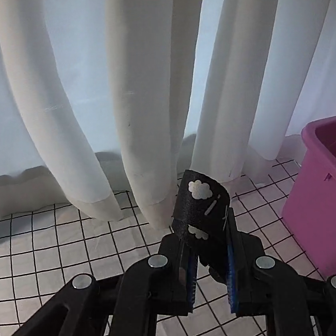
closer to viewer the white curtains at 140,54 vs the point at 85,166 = white curtains at 140,54
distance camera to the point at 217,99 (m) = 0.28
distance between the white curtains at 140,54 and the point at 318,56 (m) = 0.33
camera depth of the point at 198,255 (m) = 0.09
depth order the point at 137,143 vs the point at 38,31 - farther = point at 137,143
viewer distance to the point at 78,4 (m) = 0.23
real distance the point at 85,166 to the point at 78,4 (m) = 0.20
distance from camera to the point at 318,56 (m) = 0.33
